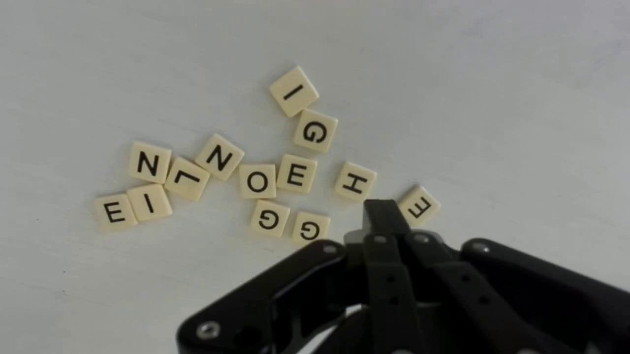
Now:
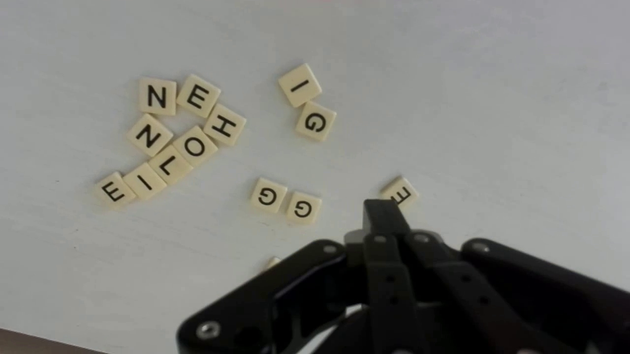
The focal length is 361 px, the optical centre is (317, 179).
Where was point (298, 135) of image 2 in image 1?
[296, 149]
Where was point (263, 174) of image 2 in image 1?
[262, 195]
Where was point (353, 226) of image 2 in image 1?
hidden
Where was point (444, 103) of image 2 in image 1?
[459, 97]
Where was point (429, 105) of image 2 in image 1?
[443, 102]
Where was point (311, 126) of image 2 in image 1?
[310, 136]
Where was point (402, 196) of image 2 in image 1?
[421, 208]
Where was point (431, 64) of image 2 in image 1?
[441, 55]
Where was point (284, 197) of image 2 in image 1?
[287, 219]
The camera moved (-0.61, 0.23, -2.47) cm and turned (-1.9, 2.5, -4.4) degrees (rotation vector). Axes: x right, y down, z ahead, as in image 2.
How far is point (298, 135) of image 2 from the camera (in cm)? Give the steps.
Same point in image 1: (296, 149)
Lens distortion: small
Corrected for the turn = (296, 149) rotated by (1.9, -2.5, 4.4) degrees = (283, 135)
Disparity in x = 283 - 298 = -15 px
Pixels from centre = 283 - 317 = -34 px
Depth = (focal length × move right - pixels from centre × move ahead) / disparity = (361 × (-0.61) - (-34) × (-2.47)) / (-15) = (-220.21 - 83.98) / (-15) = -304.19 / (-15) = 20.3 cm
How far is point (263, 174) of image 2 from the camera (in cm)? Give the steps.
Same point in image 1: (262, 195)
Lens distortion: small
Corrected for the turn = (262, 195) rotated by (1.9, -2.5, 4.4) degrees = (245, 178)
Disparity in x = 245 - 263 = -18 px
Pixels from centre = 245 - 317 = -72 px
Depth = (focal length × move right - pixels from centre × move ahead) / disparity = (361 × (-0.61) - (-72) × (-2.47)) / (-18) = (-220.21 - 177.84) / (-18) = -398.05 / (-18) = 22.1 cm
